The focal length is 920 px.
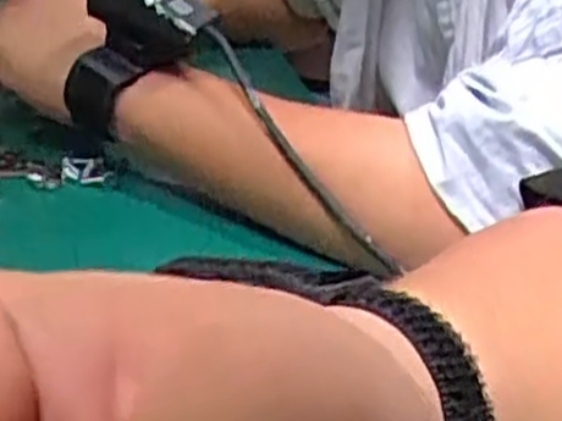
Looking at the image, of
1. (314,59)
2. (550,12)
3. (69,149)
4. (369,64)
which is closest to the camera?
(550,12)

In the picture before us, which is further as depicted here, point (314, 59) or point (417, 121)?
point (314, 59)

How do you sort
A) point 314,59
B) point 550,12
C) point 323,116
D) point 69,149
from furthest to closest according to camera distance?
point 314,59, point 69,149, point 323,116, point 550,12

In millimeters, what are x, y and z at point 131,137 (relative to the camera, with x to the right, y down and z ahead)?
(-80, -39, 487)

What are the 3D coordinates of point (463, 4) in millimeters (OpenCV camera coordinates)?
(112, -128, 587)

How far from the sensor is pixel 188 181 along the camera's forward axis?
1.581 ft

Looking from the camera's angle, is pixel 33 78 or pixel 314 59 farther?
pixel 314 59

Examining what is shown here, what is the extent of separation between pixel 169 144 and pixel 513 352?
27.0cm

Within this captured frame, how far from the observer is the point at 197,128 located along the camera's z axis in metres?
0.47

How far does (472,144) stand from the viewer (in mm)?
403

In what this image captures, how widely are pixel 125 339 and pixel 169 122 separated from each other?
0.36 meters

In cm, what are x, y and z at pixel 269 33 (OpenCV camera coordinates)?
(-1.2, -17.1, 88.8)

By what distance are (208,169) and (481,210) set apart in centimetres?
14.6

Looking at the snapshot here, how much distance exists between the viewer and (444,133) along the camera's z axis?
411 mm

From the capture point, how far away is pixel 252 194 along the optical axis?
1.556 feet

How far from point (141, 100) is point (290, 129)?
0.282ft

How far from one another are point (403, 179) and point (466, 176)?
42mm

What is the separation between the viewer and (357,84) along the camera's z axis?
722mm

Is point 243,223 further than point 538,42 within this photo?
Yes

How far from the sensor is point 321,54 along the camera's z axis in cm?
97.8

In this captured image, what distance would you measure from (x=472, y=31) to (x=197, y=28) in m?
0.19

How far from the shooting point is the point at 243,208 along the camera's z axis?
1.568 feet

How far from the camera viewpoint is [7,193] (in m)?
0.45
